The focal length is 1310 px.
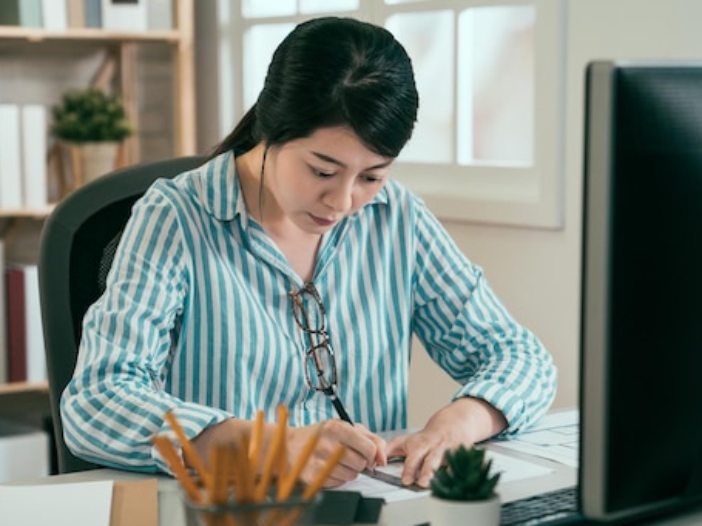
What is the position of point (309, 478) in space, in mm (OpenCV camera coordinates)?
(-42, 219, 1322)

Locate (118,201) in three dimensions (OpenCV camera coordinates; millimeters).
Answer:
(-320, -85, 1803)

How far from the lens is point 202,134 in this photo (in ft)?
12.2

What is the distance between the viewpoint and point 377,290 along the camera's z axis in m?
1.83

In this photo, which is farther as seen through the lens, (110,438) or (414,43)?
(414,43)

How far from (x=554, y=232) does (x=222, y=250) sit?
3.41ft

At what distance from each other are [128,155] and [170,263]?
77.6 inches

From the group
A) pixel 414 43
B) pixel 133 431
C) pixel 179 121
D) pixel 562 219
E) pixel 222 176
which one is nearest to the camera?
pixel 133 431

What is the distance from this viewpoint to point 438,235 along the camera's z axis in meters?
1.89

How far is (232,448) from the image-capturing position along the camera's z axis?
90 cm

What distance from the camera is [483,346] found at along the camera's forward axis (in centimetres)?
182

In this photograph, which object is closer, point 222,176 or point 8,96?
point 222,176

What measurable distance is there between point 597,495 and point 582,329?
121 millimetres

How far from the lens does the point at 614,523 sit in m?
1.22

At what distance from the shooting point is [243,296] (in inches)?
67.5

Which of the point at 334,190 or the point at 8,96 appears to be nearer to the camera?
the point at 334,190

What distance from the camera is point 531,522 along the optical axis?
1.16 metres

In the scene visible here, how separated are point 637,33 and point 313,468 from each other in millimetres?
1317

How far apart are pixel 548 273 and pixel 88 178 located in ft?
4.53

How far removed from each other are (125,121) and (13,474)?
38.3 inches

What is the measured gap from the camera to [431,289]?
1.87m

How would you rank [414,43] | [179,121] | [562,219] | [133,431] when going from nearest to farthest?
1. [133,431]
2. [562,219]
3. [414,43]
4. [179,121]

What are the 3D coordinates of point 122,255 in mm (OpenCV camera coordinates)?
(-287, -10, 1644)
